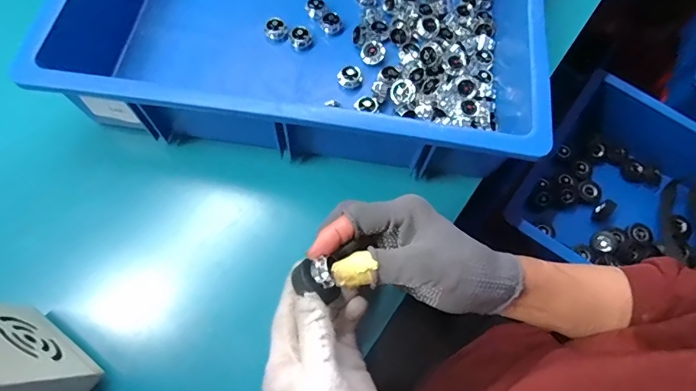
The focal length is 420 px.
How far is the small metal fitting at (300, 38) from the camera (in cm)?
47.1
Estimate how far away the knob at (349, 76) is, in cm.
45.3
